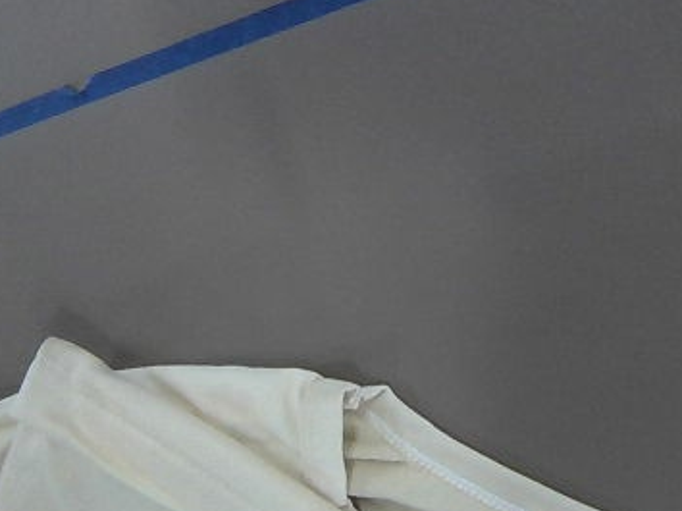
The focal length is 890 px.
In this picture, how far from the camera is point (139, 207)?
Answer: Looks like 36.1 cm.
Measure how far point (139, 207) and point (226, 375) are from each other.
Answer: Best guess: 7.4 cm.
distance from camera to point (270, 369)?
Answer: I'd say 34.9 cm.
Could you work out the distance between point (270, 369) and point (523, 274)?
Answer: It comes to 10.5 cm.
Please determine how far apart point (0, 425) and point (282, 386) are.
Answer: It's about 12.6 cm.
point (320, 14) or point (0, 425) nearer to camera
Answer: Point (320, 14) is closer to the camera.
Report the depth value at point (226, 375).
Answer: That's 35.5 cm.
What is the depth value of point (523, 274)?
Answer: Roughly 31.0 cm.
